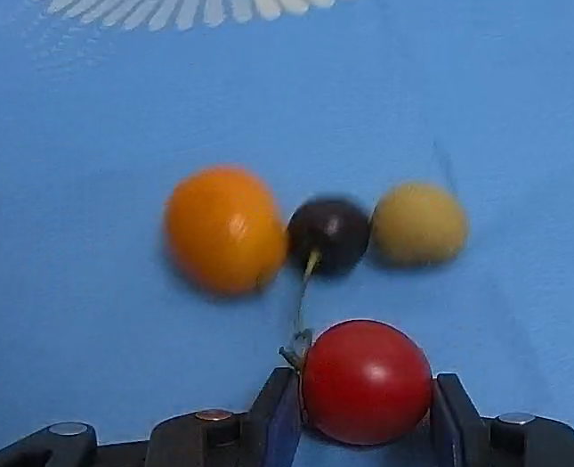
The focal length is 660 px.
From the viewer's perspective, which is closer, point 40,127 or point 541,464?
point 541,464

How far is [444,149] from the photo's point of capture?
23.5 cm

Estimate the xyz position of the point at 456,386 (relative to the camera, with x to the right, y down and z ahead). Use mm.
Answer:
(33, 30, 126)

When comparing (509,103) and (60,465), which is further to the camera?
(509,103)

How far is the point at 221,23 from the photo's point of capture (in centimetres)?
31.3

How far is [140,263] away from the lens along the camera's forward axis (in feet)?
0.682

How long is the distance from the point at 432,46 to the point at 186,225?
0.155 metres

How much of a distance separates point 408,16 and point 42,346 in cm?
22.5

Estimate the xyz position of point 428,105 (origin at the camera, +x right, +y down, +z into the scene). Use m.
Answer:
(0.055, -0.051, 0.256)

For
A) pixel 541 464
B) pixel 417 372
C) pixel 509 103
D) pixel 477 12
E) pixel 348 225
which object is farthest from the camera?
pixel 477 12

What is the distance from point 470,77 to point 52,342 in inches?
7.60

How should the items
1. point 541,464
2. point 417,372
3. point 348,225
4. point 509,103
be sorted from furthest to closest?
1. point 509,103
2. point 348,225
3. point 417,372
4. point 541,464

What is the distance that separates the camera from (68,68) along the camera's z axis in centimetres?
29.8

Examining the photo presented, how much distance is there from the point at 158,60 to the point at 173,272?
0.424ft

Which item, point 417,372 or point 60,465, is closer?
point 60,465

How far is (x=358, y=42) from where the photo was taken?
11.54 inches

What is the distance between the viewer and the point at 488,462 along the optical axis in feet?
0.311

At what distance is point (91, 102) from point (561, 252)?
197 mm

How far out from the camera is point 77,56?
0.304 meters

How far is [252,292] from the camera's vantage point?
0.637ft

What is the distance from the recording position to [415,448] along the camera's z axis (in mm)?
148

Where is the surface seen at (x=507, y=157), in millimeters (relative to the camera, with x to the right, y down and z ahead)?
(79, -27, 229)

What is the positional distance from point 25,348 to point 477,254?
14.0 centimetres
